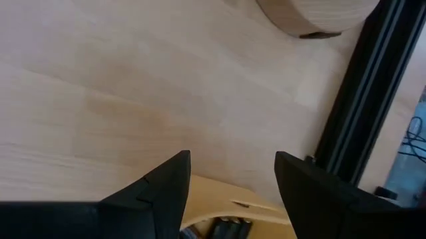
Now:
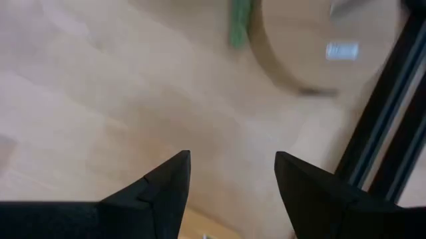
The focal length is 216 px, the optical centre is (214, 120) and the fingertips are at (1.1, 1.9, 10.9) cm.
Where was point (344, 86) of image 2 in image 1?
[347, 26]
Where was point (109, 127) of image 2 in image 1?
[92, 99]
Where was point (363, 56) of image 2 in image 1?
out of view
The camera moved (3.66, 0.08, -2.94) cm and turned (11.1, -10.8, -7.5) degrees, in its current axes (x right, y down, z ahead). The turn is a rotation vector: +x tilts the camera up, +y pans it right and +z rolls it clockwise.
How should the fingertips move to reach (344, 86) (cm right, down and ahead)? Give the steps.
Match in image 1: (347, 26)
Lens distortion: small
Without the rotation = (347, 26) rotated by (-11.1, 10.8, 7.5) degrees = (411, 84)
Parallax in x = 411 − 344 = 67 px
Pixels from centre = 411 − 214 = 197 px
Depth = (focal length × move right − pixels from centre × move ahead) / parallax = (216 × 3.66 − 197 × (-2.94)) / 67 = (790.56 − (-579.18)) / 67 = 1369.74 / 67 = 20.4 cm
Right of the camera ≈ 12.4 cm
Down from the camera ≈ -3.3 cm
Offset = (right, down, depth) − fingertips = (12.4, -3.3, 20.4) − (1.1, 1.9, 10.9) = (11.3, -5.2, 9.5) cm
Between the fingers? no
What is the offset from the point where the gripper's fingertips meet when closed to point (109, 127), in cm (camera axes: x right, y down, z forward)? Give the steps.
Match in image 1: (92, 99)
Lens distortion: small
Without the rotation = (92, 99) rotated by (-11.1, 10.8, 7.5) degrees = (142, 129)
Parallax in x = 142 − 109 = 33 px
Pixels from centre = 142 − 214 = -72 px
Depth = (focal length × move right − pixels from centre × move ahead) / parallax = (216 × 3.66 − (-72) × (-2.94)) / 33 = (790.56 − 211.68) / 33 = 578.88 / 33 = 17.5 cm
Right of the camera = (x − centre x) × depth / focal length = (109 − 214) × 17.5 / 216 = -8.5 cm
Down from the camera = (y − centre y) × depth / focal length = (127 − 120) × 17.5 / 216 = 0.6 cm
Offset = (right, down, depth) − fingertips = (-8.5, 0.6, 17.5) − (1.1, 1.9, 10.9) = (-9.6, -1.3, 6.6) cm
Between the fingers? no
